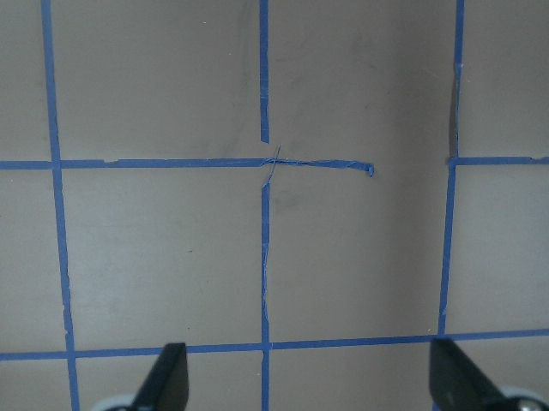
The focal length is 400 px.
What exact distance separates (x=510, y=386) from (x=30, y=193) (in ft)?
2.225

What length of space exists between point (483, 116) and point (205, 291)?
0.413 metres

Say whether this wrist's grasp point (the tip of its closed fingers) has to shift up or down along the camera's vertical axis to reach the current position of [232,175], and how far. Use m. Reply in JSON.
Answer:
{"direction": "up", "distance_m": 0.096}

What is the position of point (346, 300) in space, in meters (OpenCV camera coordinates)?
(0.093, 0.122, 0.517)

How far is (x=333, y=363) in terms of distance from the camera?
0.526 meters

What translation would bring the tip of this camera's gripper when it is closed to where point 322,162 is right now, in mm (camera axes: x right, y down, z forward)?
(45, -113, 330)

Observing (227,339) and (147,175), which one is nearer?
(147,175)

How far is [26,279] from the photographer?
478mm

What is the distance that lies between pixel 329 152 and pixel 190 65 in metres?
0.194

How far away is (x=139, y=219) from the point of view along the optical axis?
1.577 ft

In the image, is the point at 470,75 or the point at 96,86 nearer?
the point at 96,86

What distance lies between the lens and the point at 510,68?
0.495m

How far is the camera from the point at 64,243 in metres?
0.476

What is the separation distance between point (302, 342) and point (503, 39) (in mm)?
458

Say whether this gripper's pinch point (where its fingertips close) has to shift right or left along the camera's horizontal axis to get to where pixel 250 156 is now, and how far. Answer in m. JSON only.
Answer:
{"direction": "left", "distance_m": 0.043}

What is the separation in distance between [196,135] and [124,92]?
94mm

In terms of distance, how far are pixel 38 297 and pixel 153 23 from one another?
1.162 ft

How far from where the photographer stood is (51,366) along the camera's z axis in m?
0.494

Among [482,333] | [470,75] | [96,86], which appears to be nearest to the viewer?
[96,86]

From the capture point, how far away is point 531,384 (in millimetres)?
556

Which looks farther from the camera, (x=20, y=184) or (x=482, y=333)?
(x=482, y=333)

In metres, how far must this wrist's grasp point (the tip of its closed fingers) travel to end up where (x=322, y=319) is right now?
0.371

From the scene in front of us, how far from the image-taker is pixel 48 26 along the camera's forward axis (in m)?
0.444

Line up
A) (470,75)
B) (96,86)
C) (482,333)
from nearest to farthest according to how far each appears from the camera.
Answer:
1. (96,86)
2. (470,75)
3. (482,333)

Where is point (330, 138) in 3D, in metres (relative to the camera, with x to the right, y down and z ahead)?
(0.067, -0.084, 0.487)

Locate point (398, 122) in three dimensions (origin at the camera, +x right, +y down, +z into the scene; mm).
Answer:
(152, -105, 492)

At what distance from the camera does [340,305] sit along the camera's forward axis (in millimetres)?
517
